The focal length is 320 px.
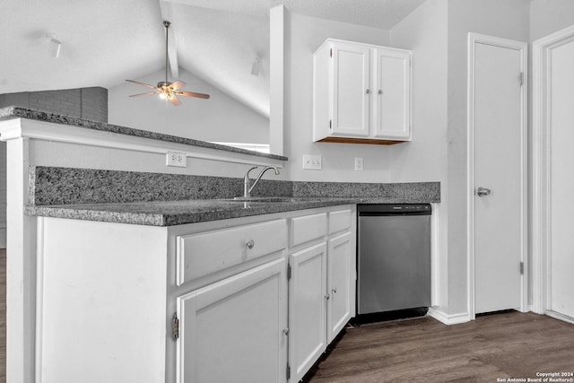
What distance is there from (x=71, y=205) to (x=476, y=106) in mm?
2466

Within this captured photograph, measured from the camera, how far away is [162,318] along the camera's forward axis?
746 millimetres

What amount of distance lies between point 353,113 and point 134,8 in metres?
3.13

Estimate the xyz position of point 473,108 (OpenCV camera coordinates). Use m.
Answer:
(1.31, -0.58, 2.27)

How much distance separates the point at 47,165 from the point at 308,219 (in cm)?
100

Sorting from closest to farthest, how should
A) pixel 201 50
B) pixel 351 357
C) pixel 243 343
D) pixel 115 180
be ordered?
pixel 243 343, pixel 115 180, pixel 351 357, pixel 201 50

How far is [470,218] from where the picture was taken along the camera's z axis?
2.26 metres

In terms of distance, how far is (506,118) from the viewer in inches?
92.5

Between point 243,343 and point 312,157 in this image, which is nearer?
point 243,343

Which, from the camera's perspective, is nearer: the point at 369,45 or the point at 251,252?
the point at 251,252

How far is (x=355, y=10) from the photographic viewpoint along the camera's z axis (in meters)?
2.53

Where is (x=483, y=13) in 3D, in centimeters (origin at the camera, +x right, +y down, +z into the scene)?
(140, -127, 230)

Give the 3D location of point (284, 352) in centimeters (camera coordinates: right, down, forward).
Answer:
(-1, 62, 126)

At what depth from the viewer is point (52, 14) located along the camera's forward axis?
3.34m

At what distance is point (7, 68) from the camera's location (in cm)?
405

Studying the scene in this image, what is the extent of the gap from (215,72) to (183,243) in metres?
5.47

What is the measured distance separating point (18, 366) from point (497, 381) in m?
1.90

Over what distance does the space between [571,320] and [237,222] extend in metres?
2.51

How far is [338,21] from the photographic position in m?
2.70

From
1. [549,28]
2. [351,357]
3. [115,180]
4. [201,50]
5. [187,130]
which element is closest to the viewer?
[115,180]

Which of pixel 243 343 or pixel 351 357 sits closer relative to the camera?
pixel 243 343

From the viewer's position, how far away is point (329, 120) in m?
2.40

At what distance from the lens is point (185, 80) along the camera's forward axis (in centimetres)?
652
